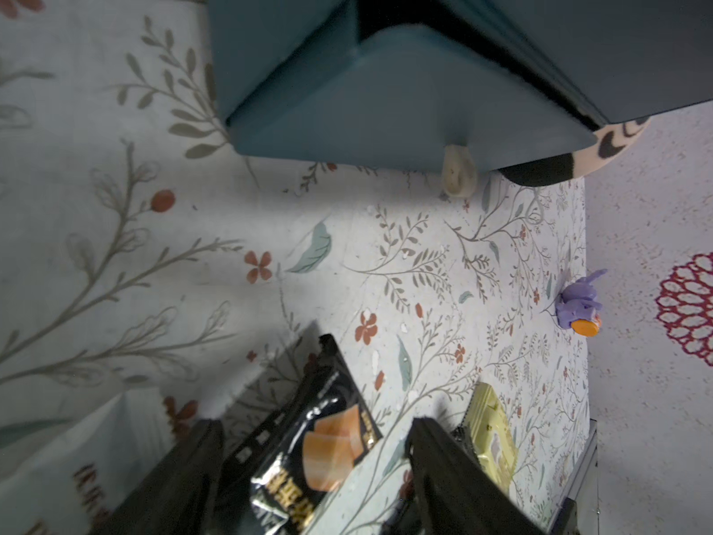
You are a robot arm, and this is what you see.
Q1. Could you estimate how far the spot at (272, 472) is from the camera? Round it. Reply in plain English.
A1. Along the camera's viewing axis, the spot at (272, 472) is 0.10m out.

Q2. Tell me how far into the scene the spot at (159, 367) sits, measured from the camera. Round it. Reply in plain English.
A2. The range from the camera to the spot at (159, 367) is 0.09m.

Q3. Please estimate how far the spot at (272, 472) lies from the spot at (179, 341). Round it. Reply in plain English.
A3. The 3D distance between the spot at (272, 472) and the spot at (179, 341) comes to 0.05m.

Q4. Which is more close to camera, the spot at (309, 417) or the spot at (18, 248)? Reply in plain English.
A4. Between the spot at (309, 417) and the spot at (18, 248), the one that comes first in depth is the spot at (18, 248).

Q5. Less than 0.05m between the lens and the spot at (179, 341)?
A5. no

